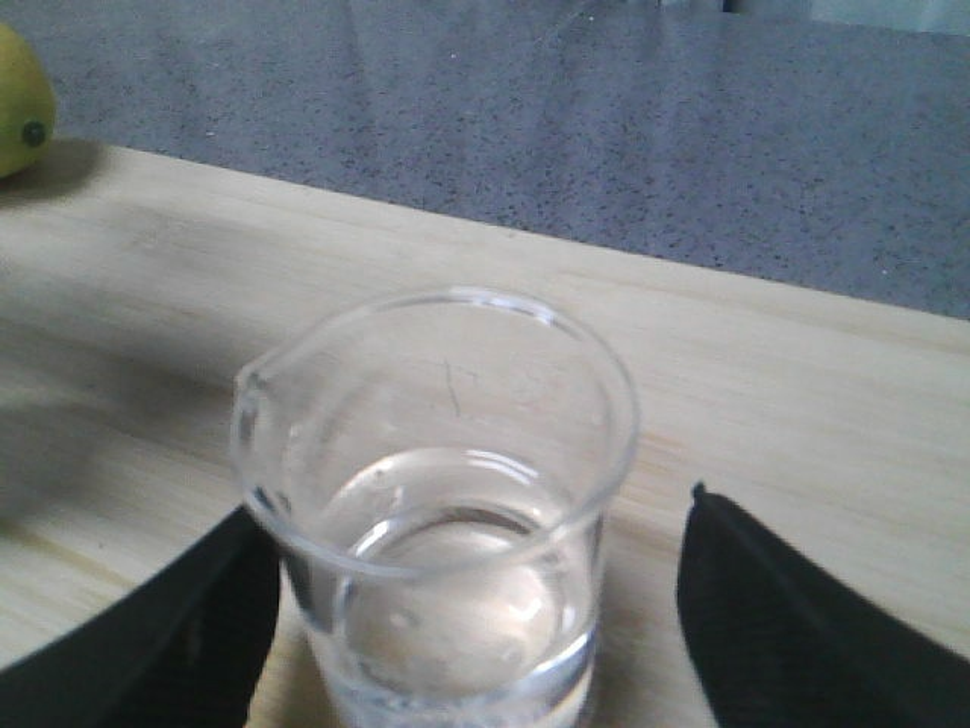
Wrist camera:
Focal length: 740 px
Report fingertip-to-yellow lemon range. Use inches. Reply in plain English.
Straight-line range from the fingertips to the yellow lemon: 9.1 in.
